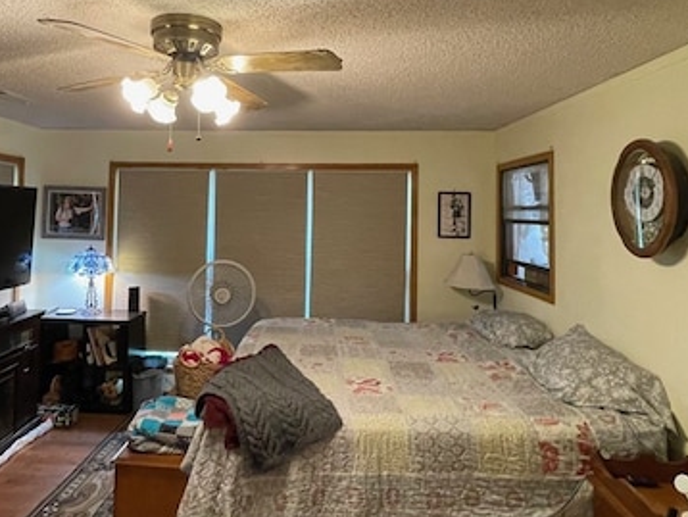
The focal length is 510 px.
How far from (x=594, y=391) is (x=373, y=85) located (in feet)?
5.94

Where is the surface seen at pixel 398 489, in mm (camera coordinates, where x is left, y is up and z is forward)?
(-204, -931, 2307)

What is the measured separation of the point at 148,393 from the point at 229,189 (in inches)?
71.7

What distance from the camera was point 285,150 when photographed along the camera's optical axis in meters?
4.47

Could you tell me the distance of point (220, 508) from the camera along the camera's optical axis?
2.21 metres

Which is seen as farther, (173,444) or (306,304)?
(306,304)

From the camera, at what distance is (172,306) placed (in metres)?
4.54

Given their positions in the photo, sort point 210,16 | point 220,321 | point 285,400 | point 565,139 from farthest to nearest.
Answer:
point 220,321
point 565,139
point 285,400
point 210,16

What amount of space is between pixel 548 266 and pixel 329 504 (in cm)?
215

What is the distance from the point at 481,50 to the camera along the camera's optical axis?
2222 millimetres

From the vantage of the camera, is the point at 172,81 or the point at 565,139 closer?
the point at 172,81

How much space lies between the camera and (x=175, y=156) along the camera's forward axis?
4.45m

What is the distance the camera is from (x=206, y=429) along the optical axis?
224 cm

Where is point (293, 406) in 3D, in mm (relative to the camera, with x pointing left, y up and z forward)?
(234, -611, 2270)

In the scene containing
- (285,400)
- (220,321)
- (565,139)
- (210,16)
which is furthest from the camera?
(220,321)

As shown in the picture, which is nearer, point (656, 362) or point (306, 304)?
point (656, 362)

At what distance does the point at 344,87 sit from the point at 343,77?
0.21 m

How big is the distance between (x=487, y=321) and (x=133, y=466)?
247 centimetres

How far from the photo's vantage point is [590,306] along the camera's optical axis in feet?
10.1

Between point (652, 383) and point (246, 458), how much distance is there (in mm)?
1780

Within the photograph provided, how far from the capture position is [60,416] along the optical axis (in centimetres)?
380

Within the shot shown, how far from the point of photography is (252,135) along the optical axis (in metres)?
4.42

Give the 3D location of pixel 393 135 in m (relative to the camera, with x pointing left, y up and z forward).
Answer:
(-0.41, 1.10, 4.49)
